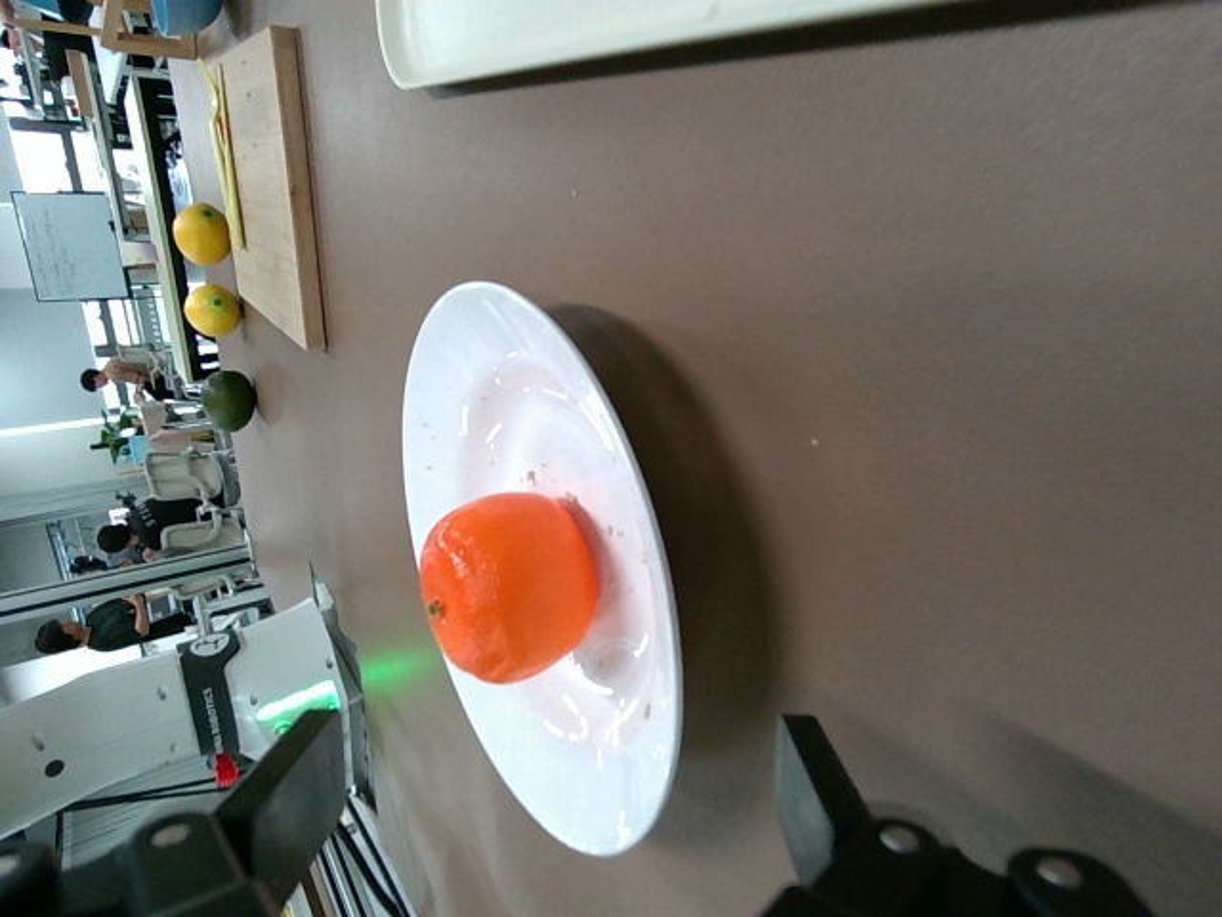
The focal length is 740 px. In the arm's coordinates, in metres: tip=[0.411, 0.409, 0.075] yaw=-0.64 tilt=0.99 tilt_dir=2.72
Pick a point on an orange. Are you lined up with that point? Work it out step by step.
Orange: at (506, 562)
Going straight down, the gripper lands at: (809, 625)
Error right in the image ≈ -0.099 m
Error up in the image ≈ -0.006 m, ignoring height (the point only appears above the landing spot because of the viewpoint)
Image right, in the arm's axes = (cos(yaw), sin(yaw)) = (cos(-0.64), sin(-0.64)) = (0.802, -0.597)
Image up, in the arm's axes = (-sin(yaw), cos(yaw)) = (0.597, 0.802)
Move = error right × image right + error up × image up = -0.099 × (0.802, -0.597) + (-0.006) × (0.597, 0.802) = (-0.083, 0.054) m
New position = tip + move = (0.411, 0.409) + (-0.083, 0.054) = (0.328, 0.463) m
Distance to move = √((-0.083)² + 0.054²) = 0.099 m
Lined up (within 0.02 m)? 0.099 ≥ 0.02, so no
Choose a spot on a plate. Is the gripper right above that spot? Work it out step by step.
Plate: at (506, 411)
Going straight down, the gripper lands at: (809, 625)
Error right in the image ≈ -0.153 m
Error up in the image ≈ 0.035 m
Image right, in the arm's axes = (cos(yaw), sin(yaw)) = (cos(-0.64), sin(-0.64)) = (0.802, -0.597)
Image up, in the arm's axes = (-sin(yaw), cos(yaw)) = (0.597, 0.802)
Move = error right × image right + error up × image up = -0.153 × (0.802, -0.597) + 0.035 × (0.597, 0.802) = (-0.102, 0.119) m
New position = tip + move = (0.411, 0.409) + (-0.102, 0.119) = (0.309, 0.528) m
Distance to move = √((-0.102)² + 0.119²) = 0.157 m
Lined up (within 0.02 m)? 0.157 ≥ 0.02, so no
